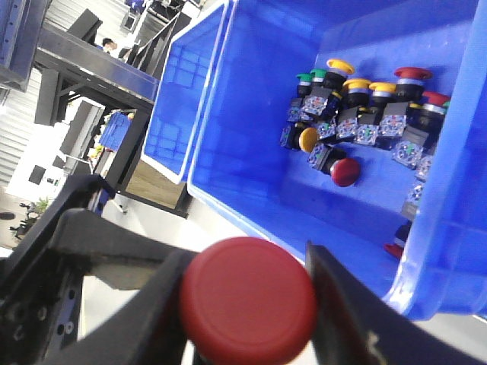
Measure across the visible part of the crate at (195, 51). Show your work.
True size: about 31.9 cm
Edge pixels: (162, 173), (203, 17)
Apparent size = sqrt((203 - 162)^2 + (173 - 17)^2) = 161 px
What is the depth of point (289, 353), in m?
0.093
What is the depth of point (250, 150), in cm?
60.2
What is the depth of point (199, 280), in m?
0.100
